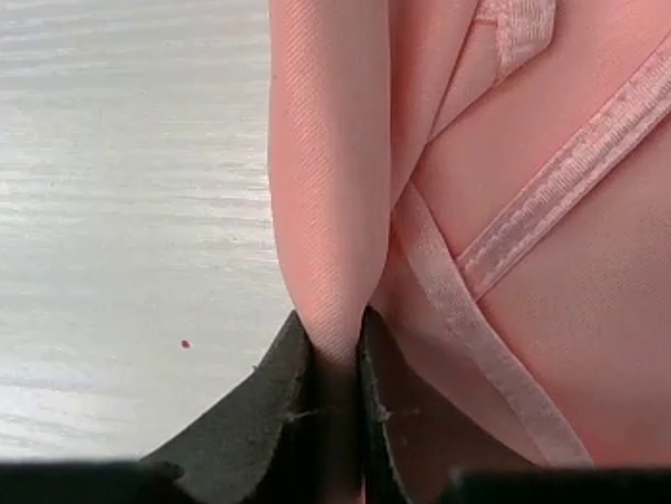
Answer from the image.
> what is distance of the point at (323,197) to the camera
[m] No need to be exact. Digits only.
0.12
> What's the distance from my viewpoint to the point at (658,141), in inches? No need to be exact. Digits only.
5
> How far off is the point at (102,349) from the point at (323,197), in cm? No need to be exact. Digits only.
8
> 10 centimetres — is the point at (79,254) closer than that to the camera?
no
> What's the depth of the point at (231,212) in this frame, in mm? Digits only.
158
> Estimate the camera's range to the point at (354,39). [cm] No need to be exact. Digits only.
12
